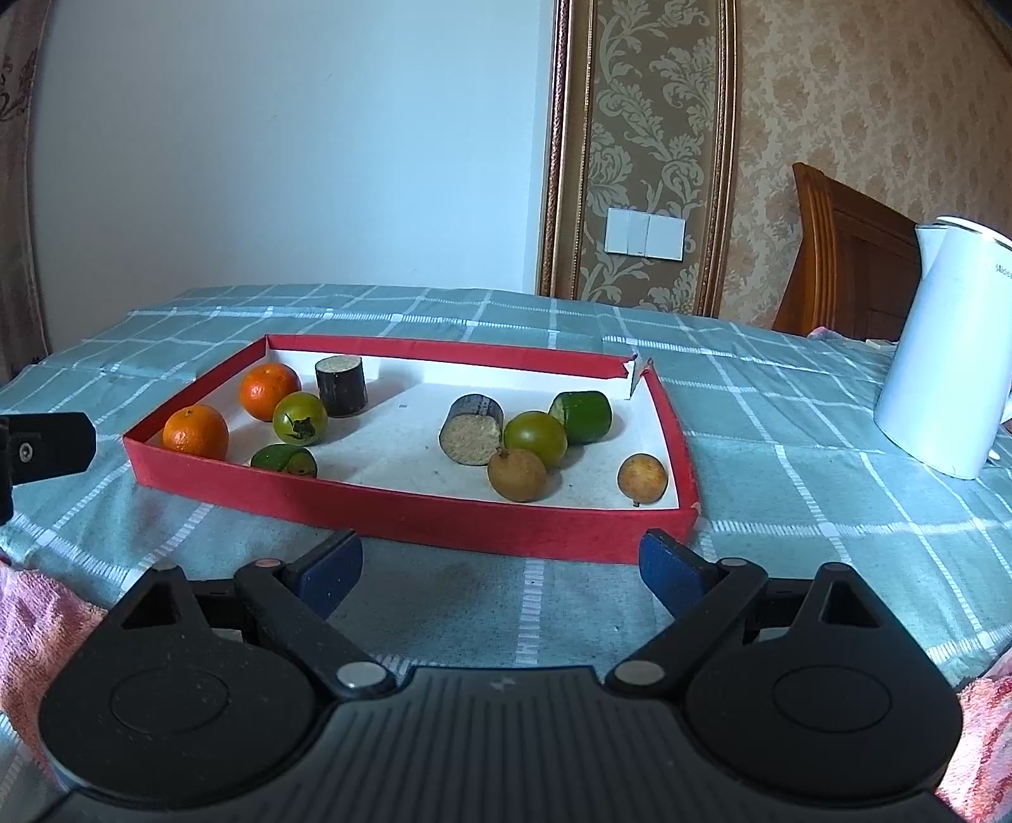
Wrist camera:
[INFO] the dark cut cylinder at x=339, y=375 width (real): 0.032 m
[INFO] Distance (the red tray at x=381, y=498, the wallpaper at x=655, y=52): 0.965 m
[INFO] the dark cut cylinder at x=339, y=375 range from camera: 0.298 m
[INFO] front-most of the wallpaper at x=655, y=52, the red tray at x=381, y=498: the red tray
